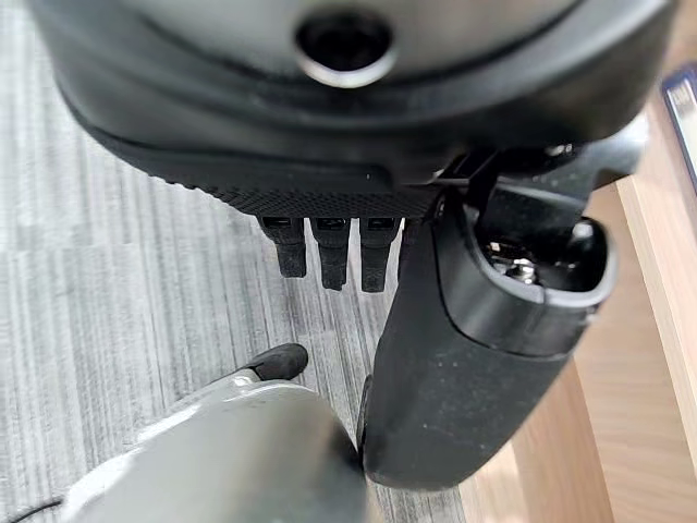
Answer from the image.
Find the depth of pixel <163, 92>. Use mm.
43 millimetres

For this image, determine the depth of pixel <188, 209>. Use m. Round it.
0.60 metres

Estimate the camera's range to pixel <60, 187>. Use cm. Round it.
55 centimetres

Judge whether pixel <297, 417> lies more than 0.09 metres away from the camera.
yes

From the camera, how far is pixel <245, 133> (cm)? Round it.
5 centimetres

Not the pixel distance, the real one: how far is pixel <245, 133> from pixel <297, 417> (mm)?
91 millimetres

